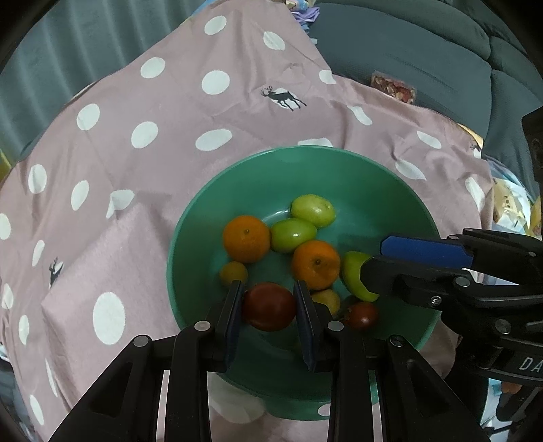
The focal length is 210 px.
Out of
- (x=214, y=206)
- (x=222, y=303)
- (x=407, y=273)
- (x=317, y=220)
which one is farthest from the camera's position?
(x=317, y=220)

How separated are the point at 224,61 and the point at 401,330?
1.863 feet

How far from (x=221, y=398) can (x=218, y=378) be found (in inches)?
0.86

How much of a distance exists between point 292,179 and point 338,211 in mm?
61

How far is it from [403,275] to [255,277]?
0.14m

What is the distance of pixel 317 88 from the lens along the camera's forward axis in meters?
0.42

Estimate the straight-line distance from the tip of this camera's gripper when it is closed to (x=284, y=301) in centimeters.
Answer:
3.0

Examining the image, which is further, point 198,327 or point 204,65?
point 204,65

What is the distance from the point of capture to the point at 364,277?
3.47 inches

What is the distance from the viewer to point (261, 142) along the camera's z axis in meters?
0.31

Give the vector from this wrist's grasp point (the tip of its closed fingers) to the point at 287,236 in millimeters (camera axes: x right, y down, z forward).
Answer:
(17, -31, 61)

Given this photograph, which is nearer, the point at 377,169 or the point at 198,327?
the point at 198,327

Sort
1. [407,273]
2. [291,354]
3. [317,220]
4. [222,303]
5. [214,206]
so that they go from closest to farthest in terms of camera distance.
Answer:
1. [407,273]
2. [222,303]
3. [291,354]
4. [214,206]
5. [317,220]

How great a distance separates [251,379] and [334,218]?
6.62 inches

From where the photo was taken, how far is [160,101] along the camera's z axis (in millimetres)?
364

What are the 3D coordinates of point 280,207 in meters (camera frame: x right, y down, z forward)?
(0.011, -0.027, 0.224)

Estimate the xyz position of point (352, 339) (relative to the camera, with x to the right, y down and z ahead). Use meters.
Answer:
(0.031, 0.040, 0.067)

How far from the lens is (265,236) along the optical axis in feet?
0.63

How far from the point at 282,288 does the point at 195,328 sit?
52 mm

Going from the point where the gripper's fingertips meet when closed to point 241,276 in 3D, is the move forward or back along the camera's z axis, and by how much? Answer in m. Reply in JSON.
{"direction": "forward", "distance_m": 0.057}

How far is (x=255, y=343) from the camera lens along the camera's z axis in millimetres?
153

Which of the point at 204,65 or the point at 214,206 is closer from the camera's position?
the point at 214,206

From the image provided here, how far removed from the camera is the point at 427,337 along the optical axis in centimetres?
8.4

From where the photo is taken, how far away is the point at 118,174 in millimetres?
324

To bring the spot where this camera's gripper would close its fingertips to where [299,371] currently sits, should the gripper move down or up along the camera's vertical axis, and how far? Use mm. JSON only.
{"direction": "down", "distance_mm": 67}

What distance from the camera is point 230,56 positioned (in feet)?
1.18

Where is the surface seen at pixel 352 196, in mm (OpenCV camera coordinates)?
(86, -37, 203)
